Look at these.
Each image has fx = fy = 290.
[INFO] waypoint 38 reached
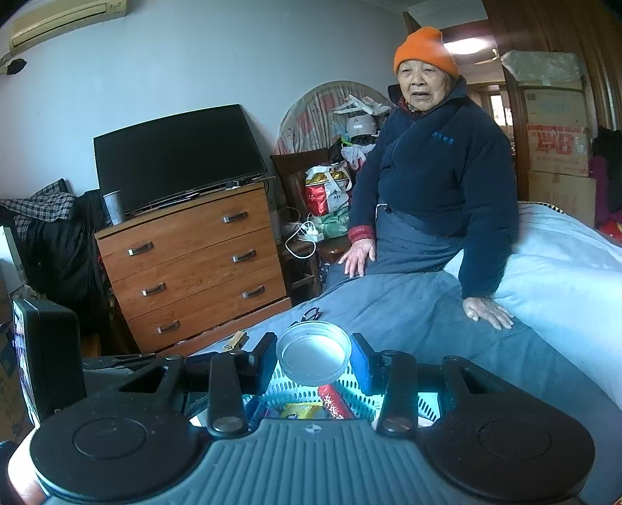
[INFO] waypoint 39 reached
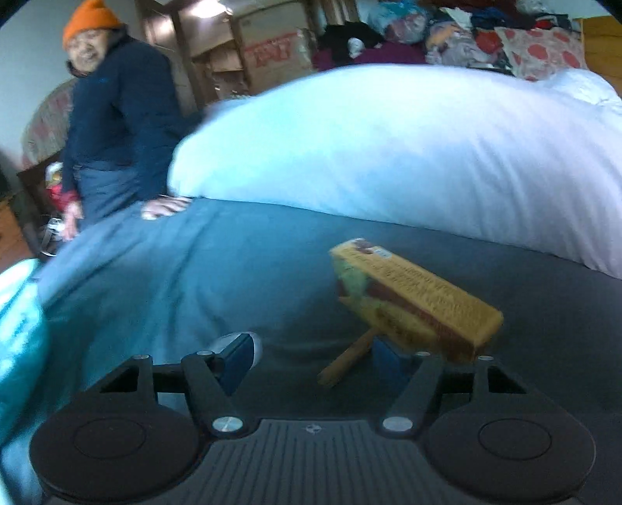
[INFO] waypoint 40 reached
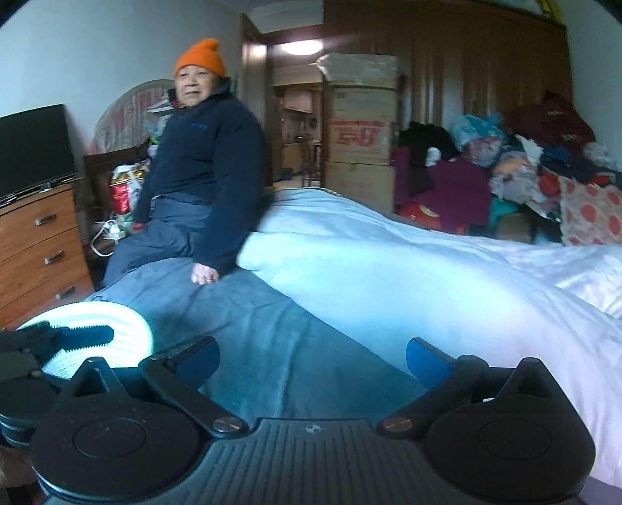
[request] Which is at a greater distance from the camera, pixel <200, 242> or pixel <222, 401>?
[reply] Pixel <200, 242>
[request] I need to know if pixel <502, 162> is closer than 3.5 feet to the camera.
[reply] No
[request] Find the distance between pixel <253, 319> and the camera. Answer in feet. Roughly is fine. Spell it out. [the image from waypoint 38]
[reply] Five feet
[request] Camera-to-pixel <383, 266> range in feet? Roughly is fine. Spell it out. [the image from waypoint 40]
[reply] Two feet
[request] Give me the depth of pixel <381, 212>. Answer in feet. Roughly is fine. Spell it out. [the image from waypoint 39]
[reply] One foot
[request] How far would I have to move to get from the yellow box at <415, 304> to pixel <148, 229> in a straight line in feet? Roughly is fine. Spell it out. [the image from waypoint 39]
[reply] Two feet
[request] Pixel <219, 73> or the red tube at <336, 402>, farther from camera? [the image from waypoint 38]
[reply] Pixel <219, 73>
